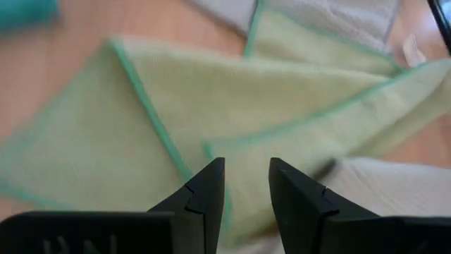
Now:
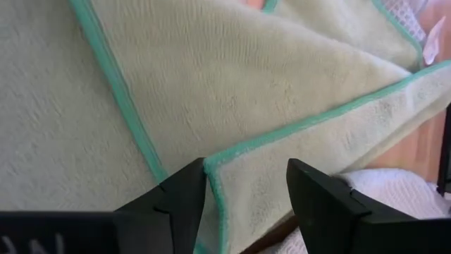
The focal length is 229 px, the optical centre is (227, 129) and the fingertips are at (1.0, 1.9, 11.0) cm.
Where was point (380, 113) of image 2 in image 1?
[365, 110]
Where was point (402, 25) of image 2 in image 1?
[364, 46]
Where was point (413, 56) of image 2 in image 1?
[386, 64]
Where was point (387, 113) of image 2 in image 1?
[372, 109]
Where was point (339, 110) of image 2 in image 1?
[324, 111]
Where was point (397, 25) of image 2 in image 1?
[358, 47]
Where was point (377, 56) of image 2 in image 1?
[349, 70]
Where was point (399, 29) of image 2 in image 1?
[363, 48]
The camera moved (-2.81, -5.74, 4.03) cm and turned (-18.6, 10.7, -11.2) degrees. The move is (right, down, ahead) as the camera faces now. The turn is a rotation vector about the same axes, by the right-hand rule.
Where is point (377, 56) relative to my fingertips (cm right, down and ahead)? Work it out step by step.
Same point in image 1: (349, 70)
Lens distortion: small
Corrected for the turn = (349, 70) rotated by (18.6, -10.7, 11.2) degrees = (326, 14)
Shift in x = 326 - 377 = -51 px
Pixels from centre = 326 - 227 = 99 px
Depth = (focal length · move right - pixels from centre · move ahead) / shift = (229 · (-2.81) - 99 · 4.03) / (-51) = (-643.49 - 398.97) / (-51) = -1042.46 / (-51) = 20.4 cm
Right of the camera ≈ 13.5 cm
Down from the camera ≈ -6.6 cm
Offset = (right, down, depth) - fingertips = (13.5, -6.6, 20.4) - (1.0, 1.9, 11.0) = (12.5, -8.5, 9.4) cm
If I closed now, would that point be between the fingertips? no
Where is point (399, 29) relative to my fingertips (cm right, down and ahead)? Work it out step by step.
Same point in image 1: (363, 48)
Lens distortion: small
Corrected for the turn = (363, 48) rotated by (18.6, -10.7, 11.2) degrees = (347, -7)
Shift in x = 347 - 399 = -52 px
Pixels from centre = 347 - 227 = 120 px
Depth = (focal length · move right - pixels from centre · move ahead) / shift = (229 · (-2.81) - 120 · 4.03) / (-52) = (-643.49 - 483.6) / (-52) = -1127.09 / (-52) = 21.7 cm
Right of the camera ≈ 16.5 cm
Down from the camera ≈ -9.6 cm
Offset = (right, down, depth) - fingertips = (16.5, -9.6, 21.7) - (1.0, 1.9, 11.0) = (15.5, -11.5, 10.7) cm
If I closed now, would that point be between the fingertips? no
